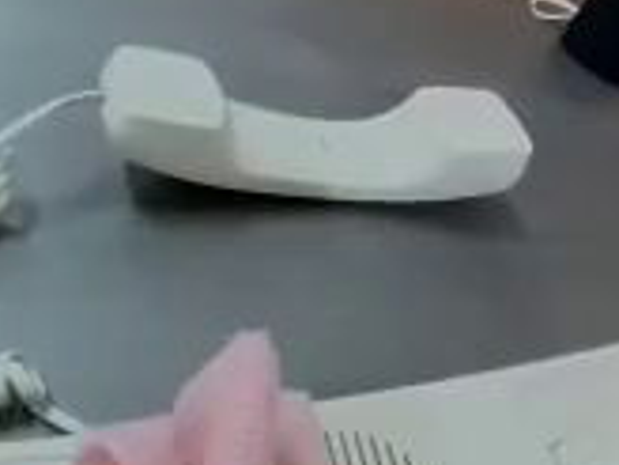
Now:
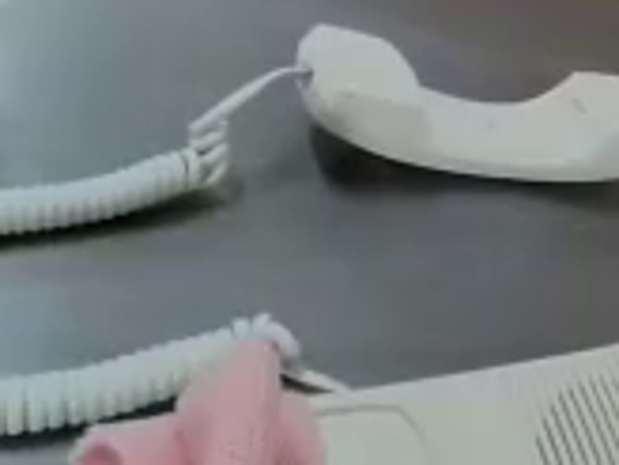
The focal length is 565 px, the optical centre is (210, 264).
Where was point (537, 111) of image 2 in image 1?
[381, 129]
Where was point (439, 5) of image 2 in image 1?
[317, 17]
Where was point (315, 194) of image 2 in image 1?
[121, 220]
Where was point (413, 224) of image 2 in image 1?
[225, 251]
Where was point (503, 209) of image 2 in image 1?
[337, 232]
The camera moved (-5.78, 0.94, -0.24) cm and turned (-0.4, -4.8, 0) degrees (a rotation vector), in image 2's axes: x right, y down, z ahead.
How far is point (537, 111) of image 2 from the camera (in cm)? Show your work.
In image 1: (381, 129)
Lens distortion: too large to triangulate
Depth ≈ 25.5 cm
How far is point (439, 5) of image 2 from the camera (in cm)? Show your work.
In image 1: (317, 17)
Lens distortion: too large to triangulate
Depth ≈ 37.1 cm
